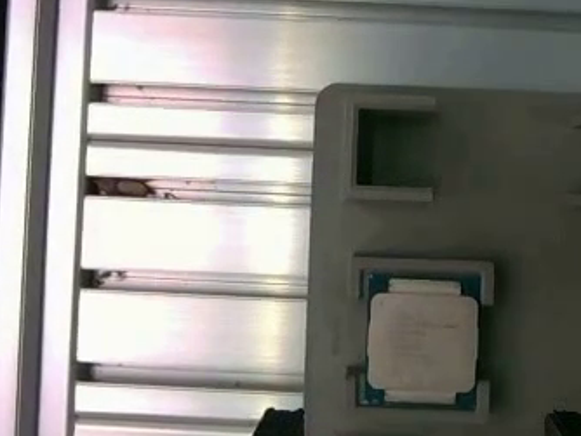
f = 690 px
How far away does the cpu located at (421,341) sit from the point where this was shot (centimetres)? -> 26.9
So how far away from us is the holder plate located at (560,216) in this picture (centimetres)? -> 27.3
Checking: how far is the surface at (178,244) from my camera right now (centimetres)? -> 30.2
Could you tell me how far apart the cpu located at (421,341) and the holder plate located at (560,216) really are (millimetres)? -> 77
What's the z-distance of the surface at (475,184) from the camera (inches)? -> 10.9
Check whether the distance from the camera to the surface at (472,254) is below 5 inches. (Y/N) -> N
